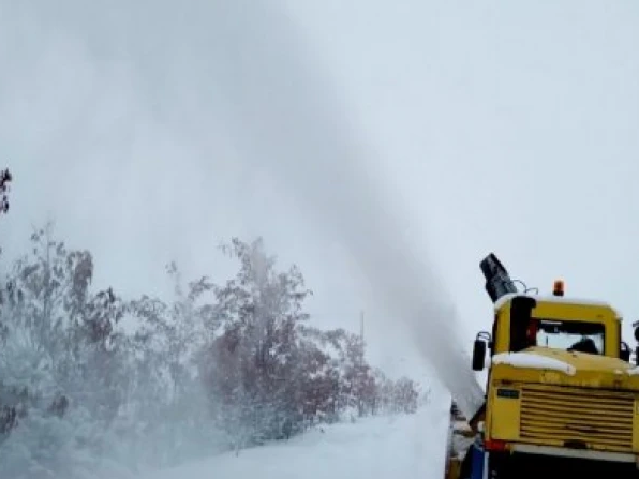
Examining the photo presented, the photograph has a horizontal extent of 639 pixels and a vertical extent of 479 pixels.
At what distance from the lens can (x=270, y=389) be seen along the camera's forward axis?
67.1 feet

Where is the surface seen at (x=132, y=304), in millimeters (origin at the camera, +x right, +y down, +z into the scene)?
(-5092, 1812, 20618)

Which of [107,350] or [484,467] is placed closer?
[484,467]

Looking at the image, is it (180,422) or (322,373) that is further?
(322,373)

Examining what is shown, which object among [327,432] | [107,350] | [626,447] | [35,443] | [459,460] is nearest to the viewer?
[626,447]

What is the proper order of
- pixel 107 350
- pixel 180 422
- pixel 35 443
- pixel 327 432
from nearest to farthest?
1. pixel 35 443
2. pixel 107 350
3. pixel 180 422
4. pixel 327 432

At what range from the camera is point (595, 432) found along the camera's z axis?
7.52 meters

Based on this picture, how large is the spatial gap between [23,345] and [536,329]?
33.4ft

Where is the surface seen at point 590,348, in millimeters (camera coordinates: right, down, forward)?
(3657, 1477, 9500)

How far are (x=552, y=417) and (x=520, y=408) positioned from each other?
359 mm

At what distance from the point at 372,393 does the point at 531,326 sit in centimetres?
3083

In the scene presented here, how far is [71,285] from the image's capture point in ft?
52.7

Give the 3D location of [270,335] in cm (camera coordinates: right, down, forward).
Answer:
(-132, 270, 2049)

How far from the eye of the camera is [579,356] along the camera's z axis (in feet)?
29.0

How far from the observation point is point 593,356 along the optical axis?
9064mm

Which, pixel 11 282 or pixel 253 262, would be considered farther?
pixel 253 262

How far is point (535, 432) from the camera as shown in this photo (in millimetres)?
7615

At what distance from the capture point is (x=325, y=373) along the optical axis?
24.7 m

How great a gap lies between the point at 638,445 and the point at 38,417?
945 cm

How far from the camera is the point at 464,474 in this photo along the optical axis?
8.70 m

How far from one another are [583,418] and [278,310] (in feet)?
45.1

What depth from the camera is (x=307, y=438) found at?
21905mm

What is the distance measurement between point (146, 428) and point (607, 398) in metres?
12.6
